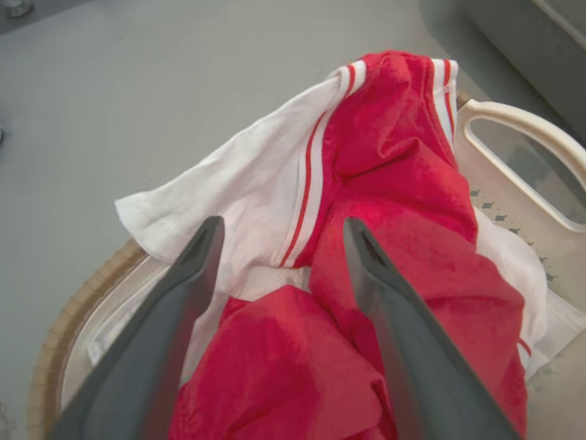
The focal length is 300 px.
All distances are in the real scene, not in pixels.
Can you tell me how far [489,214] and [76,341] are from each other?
0.274m

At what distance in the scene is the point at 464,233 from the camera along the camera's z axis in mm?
192

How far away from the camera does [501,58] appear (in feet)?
1.354

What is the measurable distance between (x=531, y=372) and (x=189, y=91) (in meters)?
0.402

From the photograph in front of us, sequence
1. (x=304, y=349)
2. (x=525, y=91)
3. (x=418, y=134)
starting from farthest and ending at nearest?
(x=525, y=91) → (x=418, y=134) → (x=304, y=349)

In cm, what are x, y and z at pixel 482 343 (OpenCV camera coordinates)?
(9.4, 6.2, 15.3)

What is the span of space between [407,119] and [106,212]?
0.287m

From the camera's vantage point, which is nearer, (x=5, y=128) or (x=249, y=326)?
(x=249, y=326)

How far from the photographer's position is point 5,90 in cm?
31.5

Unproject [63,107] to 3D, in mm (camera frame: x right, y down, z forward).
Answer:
(-263, -130, 318)

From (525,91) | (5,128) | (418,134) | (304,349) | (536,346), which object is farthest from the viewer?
(525,91)

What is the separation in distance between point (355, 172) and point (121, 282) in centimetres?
14.6

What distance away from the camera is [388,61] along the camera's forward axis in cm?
15.3

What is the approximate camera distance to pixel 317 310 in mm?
182

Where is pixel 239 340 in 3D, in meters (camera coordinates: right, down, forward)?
(-0.031, 0.071, 0.176)

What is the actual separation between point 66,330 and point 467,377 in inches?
6.11

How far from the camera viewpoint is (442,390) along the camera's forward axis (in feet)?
0.197

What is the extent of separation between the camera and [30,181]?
29.1cm

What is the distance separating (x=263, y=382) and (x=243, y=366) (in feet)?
0.050

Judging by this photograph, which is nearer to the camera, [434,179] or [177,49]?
[434,179]

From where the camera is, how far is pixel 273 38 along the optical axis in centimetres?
37.9

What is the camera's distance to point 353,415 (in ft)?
0.440

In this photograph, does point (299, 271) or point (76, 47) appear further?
point (76, 47)
